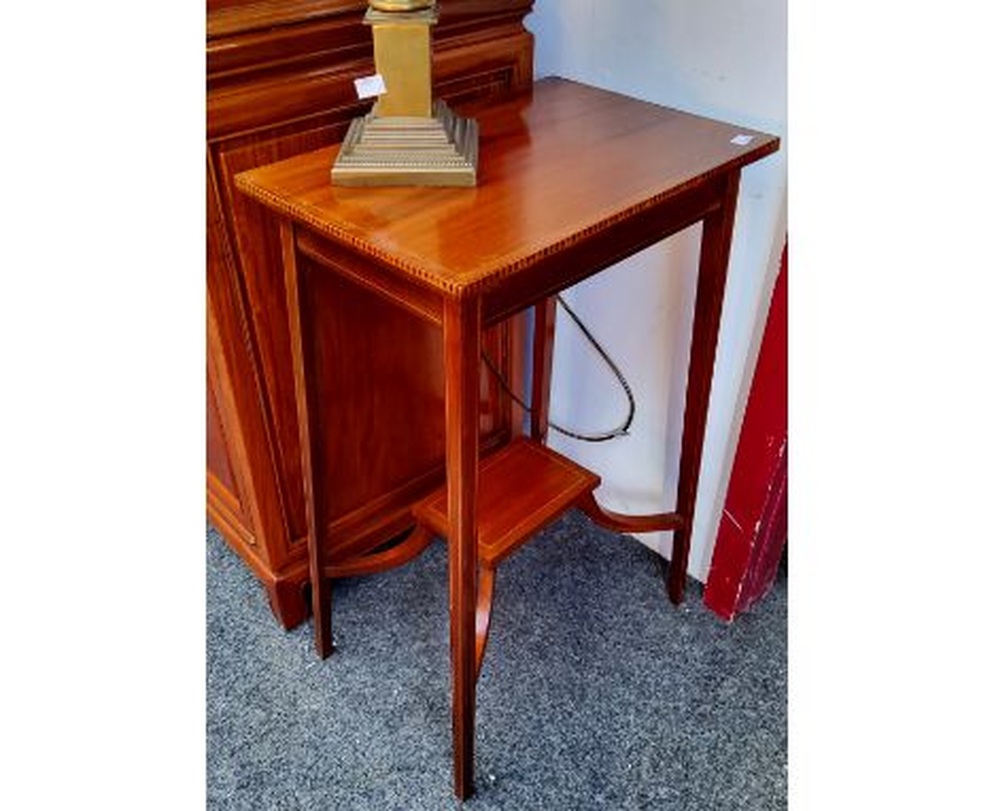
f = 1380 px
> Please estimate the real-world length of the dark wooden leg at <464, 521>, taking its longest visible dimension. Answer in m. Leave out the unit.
0.59
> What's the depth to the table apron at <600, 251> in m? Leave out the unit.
1.66
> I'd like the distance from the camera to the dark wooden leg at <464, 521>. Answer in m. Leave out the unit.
1.69
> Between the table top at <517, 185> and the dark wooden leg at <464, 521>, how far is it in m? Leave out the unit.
0.41
